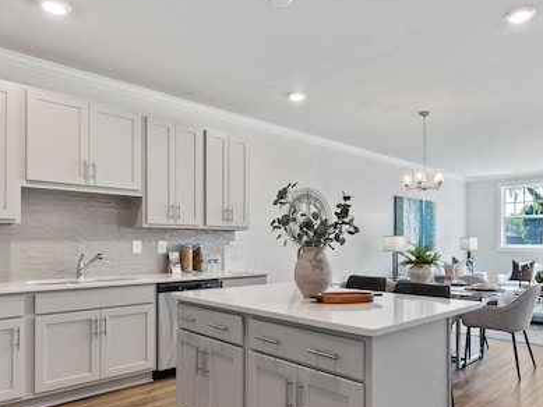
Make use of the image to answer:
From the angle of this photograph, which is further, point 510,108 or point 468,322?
point 510,108

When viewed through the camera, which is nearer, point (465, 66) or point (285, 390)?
point (285, 390)

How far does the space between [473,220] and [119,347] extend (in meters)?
7.90

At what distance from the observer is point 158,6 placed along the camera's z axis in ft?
9.18

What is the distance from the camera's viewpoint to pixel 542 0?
2.38m

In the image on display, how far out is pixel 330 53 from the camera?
3264 millimetres

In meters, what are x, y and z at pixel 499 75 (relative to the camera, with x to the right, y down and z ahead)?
(1.93, -1.07, 3.44)

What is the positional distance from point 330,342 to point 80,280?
8.91 feet

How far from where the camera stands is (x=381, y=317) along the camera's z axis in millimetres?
1624

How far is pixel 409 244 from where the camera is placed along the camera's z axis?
23.3 feet

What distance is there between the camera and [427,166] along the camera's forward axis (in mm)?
7695

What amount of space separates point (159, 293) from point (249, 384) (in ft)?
6.10

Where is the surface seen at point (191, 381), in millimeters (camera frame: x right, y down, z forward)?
(-448, 1034, 2432)

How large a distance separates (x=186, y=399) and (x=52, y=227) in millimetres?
1980

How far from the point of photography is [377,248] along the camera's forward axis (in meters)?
6.58

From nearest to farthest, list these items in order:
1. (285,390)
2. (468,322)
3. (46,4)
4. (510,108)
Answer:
(285,390) < (46,4) < (468,322) < (510,108)

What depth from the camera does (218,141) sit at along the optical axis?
14.4 feet

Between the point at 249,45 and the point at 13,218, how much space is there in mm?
2061

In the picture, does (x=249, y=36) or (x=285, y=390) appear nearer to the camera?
(x=285, y=390)

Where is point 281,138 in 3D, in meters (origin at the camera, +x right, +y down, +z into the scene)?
(0.16, -0.78, 5.37)

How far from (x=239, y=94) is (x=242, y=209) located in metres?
1.14

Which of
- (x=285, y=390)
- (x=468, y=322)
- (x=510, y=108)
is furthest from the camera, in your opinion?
(x=510, y=108)

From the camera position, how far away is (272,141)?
528 cm
